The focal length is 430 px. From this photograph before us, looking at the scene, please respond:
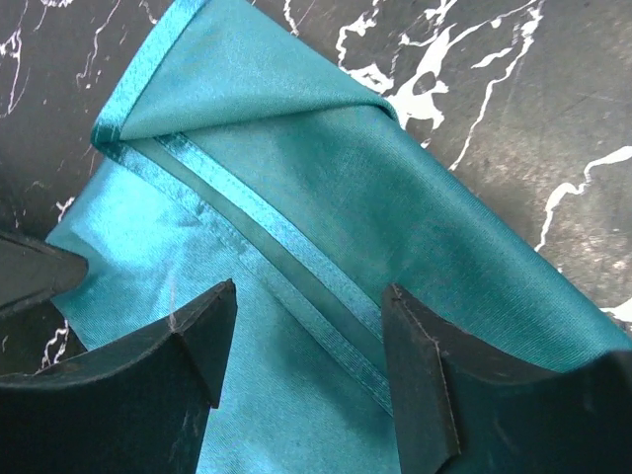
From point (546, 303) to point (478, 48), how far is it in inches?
3.40

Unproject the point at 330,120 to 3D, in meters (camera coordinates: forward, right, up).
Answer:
(0.154, 0.005, 0.042)

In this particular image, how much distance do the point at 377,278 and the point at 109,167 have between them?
5.13 inches

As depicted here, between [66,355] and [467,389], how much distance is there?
0.222 metres

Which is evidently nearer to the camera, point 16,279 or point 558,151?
point 558,151

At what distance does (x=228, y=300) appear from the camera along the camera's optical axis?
0.140m

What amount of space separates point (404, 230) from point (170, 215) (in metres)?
0.099

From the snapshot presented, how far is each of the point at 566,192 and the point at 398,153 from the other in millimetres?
55

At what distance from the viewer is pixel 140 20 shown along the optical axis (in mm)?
193

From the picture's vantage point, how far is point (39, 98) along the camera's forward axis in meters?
0.218

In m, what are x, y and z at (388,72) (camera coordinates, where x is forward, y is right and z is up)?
(0.153, 0.026, 0.059)

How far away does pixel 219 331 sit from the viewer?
0.417 ft

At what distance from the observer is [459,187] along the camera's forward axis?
0.461 feet

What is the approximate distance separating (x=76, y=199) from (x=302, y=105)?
12.5 cm

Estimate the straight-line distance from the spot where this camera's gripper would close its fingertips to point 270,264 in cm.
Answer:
2.4

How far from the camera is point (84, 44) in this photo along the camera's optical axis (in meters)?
0.205

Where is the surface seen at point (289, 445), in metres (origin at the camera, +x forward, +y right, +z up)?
(0.173, -0.011, -0.085)

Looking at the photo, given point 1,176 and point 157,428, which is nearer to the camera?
point 157,428

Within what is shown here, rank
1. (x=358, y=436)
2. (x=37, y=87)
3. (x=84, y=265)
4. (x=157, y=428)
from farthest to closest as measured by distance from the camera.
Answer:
(x=37, y=87) > (x=84, y=265) > (x=358, y=436) > (x=157, y=428)

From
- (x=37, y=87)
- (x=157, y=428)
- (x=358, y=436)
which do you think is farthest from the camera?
(x=37, y=87)

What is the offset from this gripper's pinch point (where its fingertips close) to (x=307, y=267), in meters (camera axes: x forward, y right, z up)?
(0.013, 0.001, 0.008)

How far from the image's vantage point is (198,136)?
174 mm

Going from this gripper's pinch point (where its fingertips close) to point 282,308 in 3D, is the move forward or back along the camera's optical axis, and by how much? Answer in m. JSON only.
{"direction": "forward", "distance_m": 0.019}

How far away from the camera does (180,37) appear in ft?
0.547

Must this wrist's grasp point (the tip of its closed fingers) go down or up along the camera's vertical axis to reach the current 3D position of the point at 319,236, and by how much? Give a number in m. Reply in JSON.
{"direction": "up", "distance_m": 0.019}

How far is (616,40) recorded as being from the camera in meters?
0.127

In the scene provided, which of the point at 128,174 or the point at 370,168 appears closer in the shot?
the point at 370,168
